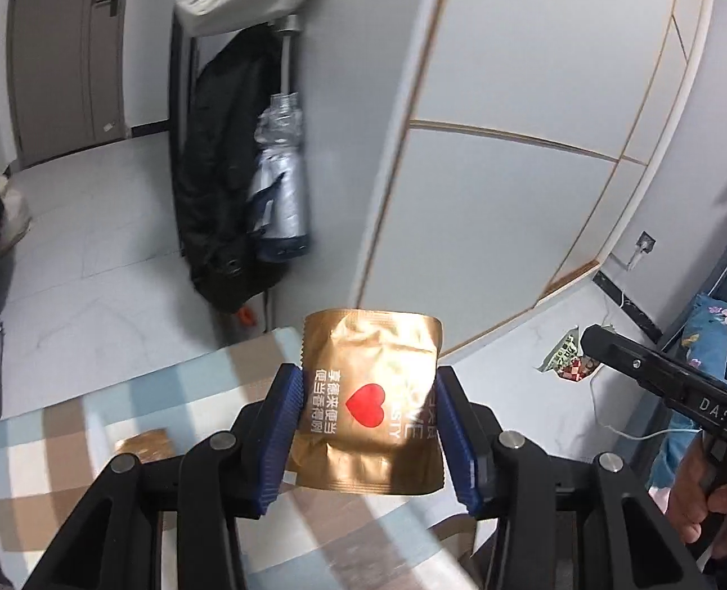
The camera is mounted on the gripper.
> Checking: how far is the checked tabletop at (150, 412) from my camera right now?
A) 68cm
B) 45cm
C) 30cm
C) 30cm
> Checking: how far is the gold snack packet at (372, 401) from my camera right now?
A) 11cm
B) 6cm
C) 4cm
A) 11cm
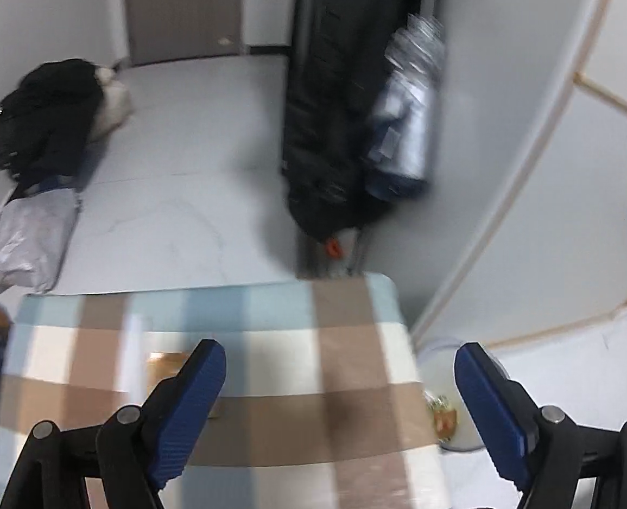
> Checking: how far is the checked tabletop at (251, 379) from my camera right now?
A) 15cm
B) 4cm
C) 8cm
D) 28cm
D) 28cm
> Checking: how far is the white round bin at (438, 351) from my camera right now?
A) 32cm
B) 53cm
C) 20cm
B) 53cm
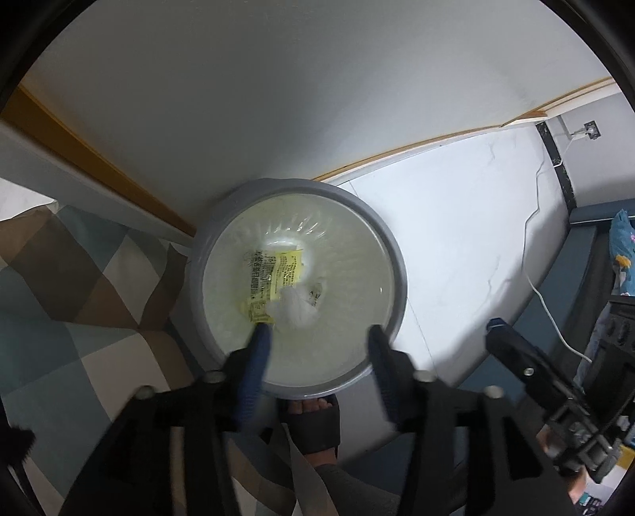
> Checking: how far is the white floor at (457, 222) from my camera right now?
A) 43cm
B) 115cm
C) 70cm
A) 43cm
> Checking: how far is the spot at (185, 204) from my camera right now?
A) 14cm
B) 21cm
B) 21cm
